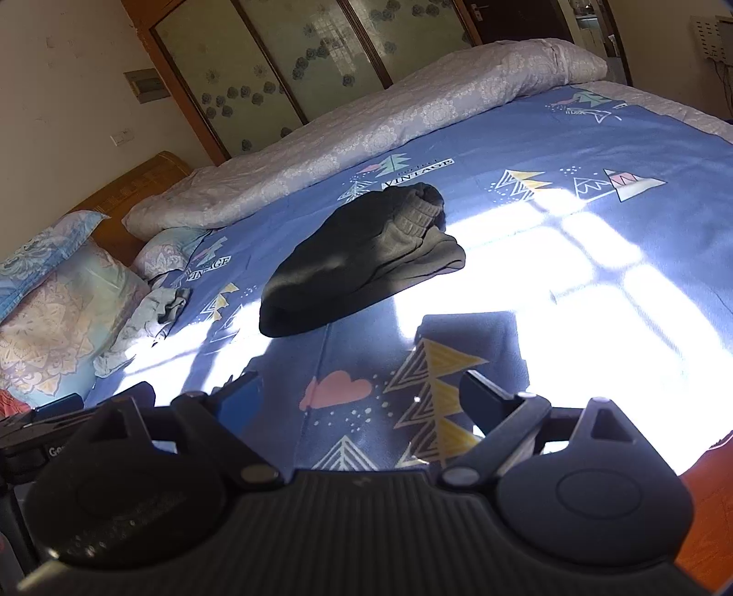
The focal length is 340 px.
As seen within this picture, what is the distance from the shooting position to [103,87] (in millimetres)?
1240

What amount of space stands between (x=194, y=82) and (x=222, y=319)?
2.159 meters

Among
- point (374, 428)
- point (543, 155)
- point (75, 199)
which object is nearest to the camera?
point (374, 428)

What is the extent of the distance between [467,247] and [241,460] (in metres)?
0.384

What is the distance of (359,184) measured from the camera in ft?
2.537

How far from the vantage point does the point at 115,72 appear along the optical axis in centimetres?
131.6

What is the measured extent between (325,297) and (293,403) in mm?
132

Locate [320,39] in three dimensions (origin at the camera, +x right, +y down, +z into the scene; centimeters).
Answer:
(-26.3, -158.6, 170.1)

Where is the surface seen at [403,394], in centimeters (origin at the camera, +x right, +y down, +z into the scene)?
(3.5, 8.4, 27.6)

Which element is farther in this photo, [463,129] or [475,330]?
[463,129]

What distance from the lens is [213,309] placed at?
614 millimetres

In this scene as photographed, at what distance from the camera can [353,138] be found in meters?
0.916

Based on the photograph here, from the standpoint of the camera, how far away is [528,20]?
1.595 meters

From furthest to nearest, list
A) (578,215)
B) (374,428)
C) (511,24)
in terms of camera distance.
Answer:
(511,24) > (578,215) > (374,428)

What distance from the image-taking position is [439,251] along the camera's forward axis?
0.373 m

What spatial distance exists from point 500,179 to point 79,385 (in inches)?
38.99

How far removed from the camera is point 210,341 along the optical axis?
0.527 meters

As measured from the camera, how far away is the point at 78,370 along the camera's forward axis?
1.956ft

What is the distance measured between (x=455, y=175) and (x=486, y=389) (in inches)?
21.86

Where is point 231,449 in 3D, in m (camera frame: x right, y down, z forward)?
(-0.028, 0.033, 0.064)

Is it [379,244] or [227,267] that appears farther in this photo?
[227,267]

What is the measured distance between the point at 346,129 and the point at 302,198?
0.367 metres
